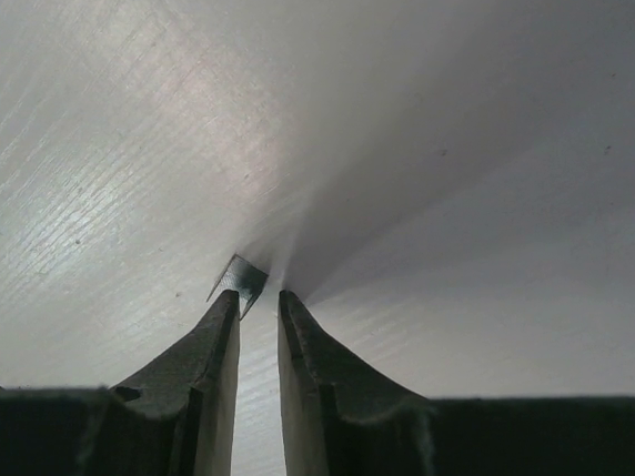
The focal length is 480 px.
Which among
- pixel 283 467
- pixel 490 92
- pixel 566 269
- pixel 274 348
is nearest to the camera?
pixel 490 92

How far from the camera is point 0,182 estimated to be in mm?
140

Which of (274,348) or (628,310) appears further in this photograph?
(274,348)

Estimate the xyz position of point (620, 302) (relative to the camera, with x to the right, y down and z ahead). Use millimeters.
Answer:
(76, 16, 129)

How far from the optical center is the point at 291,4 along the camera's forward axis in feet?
0.323

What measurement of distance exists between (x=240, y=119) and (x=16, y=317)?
5.40 inches

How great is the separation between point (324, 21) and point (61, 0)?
6.1 cm

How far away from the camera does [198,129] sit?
4.66 inches

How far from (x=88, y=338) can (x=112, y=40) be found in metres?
0.120

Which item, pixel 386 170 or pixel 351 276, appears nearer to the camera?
pixel 386 170

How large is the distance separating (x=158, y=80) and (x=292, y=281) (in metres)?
0.067

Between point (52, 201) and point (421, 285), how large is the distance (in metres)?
0.114

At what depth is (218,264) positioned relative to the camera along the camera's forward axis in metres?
0.145

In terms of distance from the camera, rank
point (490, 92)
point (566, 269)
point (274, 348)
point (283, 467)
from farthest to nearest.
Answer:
1. point (283, 467)
2. point (274, 348)
3. point (566, 269)
4. point (490, 92)

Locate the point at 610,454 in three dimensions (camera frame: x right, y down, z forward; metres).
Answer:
(0.019, 0.014, 0.034)

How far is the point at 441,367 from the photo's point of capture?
0.504 ft

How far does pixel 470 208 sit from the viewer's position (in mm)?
120

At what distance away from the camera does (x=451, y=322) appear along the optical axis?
14.2 centimetres

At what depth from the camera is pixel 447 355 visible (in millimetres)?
150

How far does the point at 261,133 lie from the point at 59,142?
0.060 m

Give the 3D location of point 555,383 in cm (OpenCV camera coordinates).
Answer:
(7.0, 4.3, 14.9)

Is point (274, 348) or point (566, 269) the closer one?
point (566, 269)

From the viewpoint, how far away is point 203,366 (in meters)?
0.084
